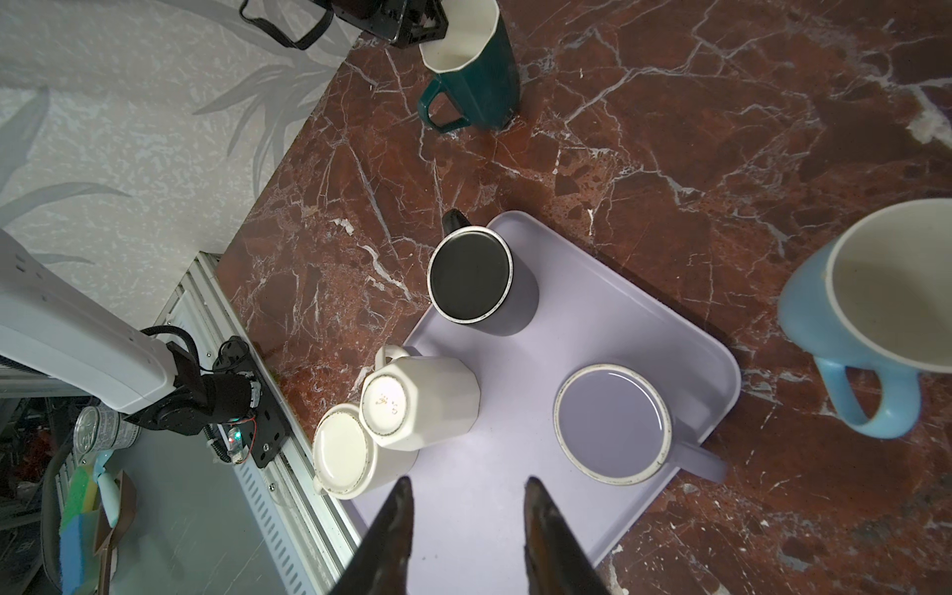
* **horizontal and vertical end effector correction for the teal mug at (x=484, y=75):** right 16 mm and up 125 mm
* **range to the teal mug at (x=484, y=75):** 329 mm
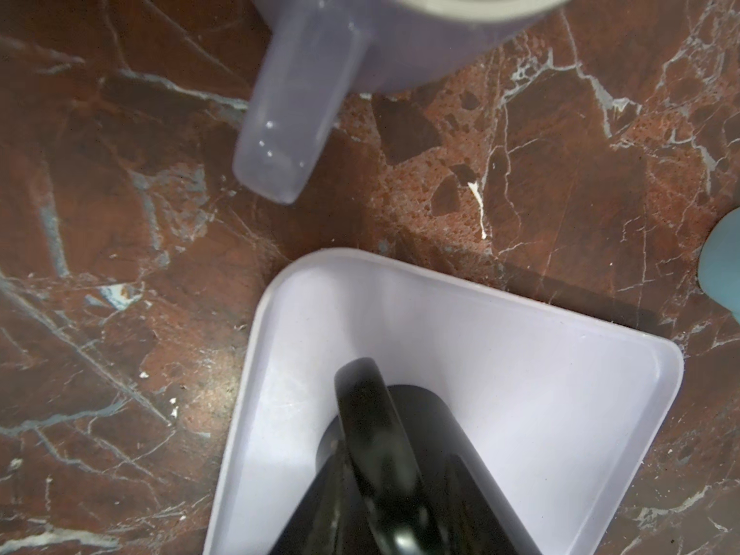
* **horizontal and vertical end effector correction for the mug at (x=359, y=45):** left 6 mm and up 98 mm
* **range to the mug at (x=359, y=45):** 59 mm
